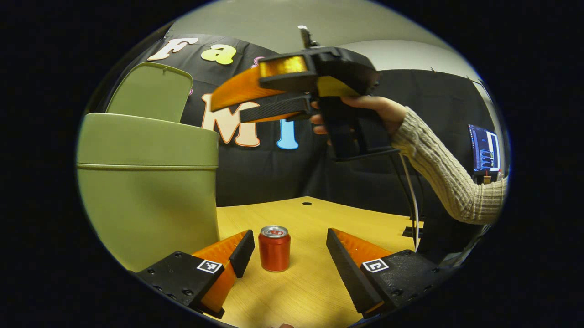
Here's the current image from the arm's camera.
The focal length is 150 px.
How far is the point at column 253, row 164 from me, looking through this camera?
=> 0.774 m.
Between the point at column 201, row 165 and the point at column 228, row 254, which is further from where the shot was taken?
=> The point at column 201, row 165.
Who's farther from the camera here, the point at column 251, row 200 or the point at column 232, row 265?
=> The point at column 251, row 200.
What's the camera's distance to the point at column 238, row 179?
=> 0.718 m.
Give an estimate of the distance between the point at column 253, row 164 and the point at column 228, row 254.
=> 0.709 m.
